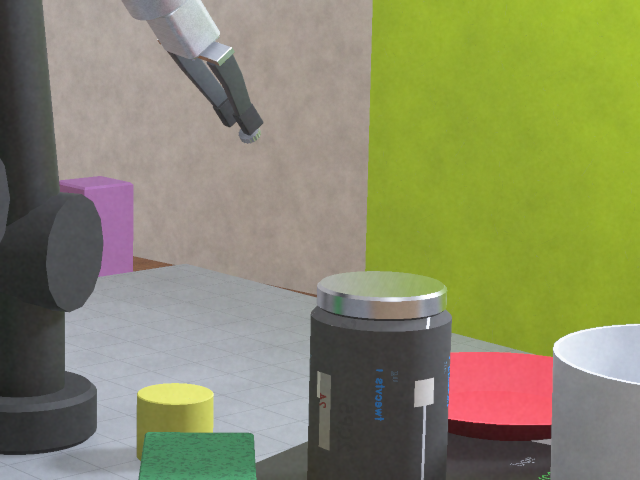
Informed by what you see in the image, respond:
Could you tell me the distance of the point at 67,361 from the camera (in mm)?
1472

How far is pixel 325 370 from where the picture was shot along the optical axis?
44.47 inches

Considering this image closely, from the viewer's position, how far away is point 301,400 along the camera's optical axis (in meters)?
1.375

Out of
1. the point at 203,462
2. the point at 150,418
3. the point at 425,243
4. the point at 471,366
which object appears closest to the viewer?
the point at 203,462

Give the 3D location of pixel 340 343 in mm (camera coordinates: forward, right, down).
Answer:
(1118, 13, 63)

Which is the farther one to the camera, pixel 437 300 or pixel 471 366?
pixel 471 366

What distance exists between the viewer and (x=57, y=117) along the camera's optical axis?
17.844 feet

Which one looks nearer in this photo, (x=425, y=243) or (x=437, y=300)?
(x=437, y=300)

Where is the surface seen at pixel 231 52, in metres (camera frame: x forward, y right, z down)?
(1.506, -0.073, -0.155)

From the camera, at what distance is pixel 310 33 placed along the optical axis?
4744mm

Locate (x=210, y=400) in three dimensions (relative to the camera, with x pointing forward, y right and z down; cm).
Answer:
(121.6, -7.3, 10.7)

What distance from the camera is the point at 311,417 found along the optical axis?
3.777 ft

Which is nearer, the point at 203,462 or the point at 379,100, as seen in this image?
the point at 203,462

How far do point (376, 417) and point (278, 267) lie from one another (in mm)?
3810

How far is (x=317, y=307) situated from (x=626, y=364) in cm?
22.7

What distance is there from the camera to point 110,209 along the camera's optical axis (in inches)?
127.29

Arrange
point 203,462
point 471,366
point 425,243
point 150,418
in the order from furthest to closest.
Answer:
point 425,243 > point 471,366 > point 150,418 > point 203,462

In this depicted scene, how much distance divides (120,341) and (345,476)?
45.4 centimetres

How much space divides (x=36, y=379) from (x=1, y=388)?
0.024 metres

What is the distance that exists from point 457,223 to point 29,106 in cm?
83.0

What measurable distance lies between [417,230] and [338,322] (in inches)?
34.73

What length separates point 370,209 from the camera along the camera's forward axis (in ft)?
6.710

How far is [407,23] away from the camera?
1970mm
